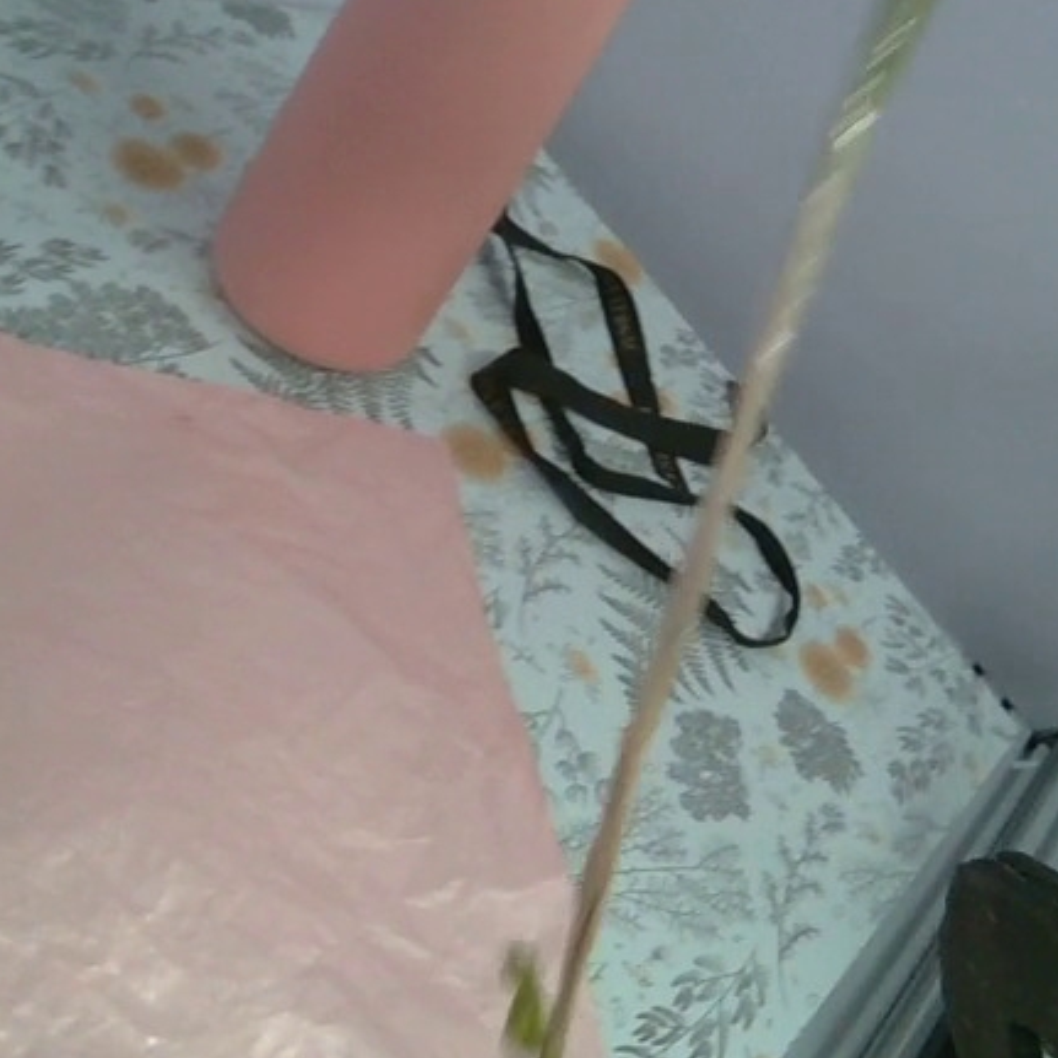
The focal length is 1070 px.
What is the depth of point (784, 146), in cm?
78.7
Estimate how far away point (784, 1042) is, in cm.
45.8
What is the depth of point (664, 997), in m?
0.44
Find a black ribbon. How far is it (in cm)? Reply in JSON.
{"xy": [521, 369], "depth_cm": 63.2}
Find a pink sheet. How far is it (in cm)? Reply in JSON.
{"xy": [60, 614], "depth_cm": 40.0}
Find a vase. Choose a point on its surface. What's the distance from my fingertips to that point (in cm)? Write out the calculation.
Where the fingertips would meet: at (450, 909), depth ≈ 9.5 cm
Vase: at (465, 38), depth ≈ 42.3 cm
Forward = object depth − fingertip depth = 42.3 − 9.5 = 32.8 cm
Right of the fingertips ≈ 1.2 cm
Down from the fingertips ≈ -22.9 cm
Distance = √(forward² + right² + down²) = √(32.8² + 1.2² + (-22.9)²) = 40.0 cm
